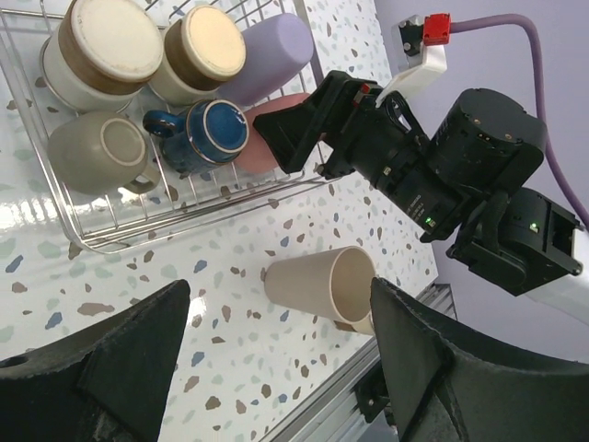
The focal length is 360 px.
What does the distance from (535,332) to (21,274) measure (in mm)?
874

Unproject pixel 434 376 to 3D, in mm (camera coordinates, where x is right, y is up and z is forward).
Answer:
(31, -35, 82)

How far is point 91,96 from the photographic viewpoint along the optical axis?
11.39 inches

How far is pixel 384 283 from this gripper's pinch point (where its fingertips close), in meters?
0.042

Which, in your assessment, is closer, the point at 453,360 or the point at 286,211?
the point at 453,360

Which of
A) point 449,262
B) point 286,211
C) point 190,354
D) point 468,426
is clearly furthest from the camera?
point 449,262

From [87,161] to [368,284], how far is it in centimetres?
31.8

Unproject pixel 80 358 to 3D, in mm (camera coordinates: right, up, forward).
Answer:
(-45, -28, 73)

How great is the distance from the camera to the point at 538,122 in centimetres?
24.7

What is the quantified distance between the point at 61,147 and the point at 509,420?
329 mm

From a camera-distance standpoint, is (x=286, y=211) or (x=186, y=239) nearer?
(x=186, y=239)

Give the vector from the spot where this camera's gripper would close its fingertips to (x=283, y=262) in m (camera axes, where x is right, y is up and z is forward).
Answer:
(-0.013, -0.027, 0.323)

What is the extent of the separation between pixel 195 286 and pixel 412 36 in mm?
329

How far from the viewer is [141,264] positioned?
0.369 m

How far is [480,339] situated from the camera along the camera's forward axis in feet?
0.276

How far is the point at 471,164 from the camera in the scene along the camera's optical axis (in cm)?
25.3

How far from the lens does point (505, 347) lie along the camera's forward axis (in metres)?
0.079

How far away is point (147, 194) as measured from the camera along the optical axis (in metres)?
0.381

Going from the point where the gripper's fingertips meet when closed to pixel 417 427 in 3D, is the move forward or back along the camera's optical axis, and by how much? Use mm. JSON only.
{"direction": "back", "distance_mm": 54}

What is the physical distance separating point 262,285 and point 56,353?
402 mm

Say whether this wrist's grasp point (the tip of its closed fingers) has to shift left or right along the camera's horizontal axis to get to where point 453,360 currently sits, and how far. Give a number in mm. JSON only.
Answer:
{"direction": "right", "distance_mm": 39}

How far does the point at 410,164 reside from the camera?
0.302m

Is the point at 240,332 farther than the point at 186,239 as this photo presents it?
Yes

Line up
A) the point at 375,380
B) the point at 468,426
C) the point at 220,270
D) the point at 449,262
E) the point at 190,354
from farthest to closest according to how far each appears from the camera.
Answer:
the point at 449,262 > the point at 375,380 > the point at 220,270 > the point at 190,354 > the point at 468,426

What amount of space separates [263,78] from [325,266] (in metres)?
0.214

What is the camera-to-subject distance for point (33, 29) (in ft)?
1.061

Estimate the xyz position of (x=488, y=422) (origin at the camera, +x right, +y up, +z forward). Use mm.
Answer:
(32, -34, 61)
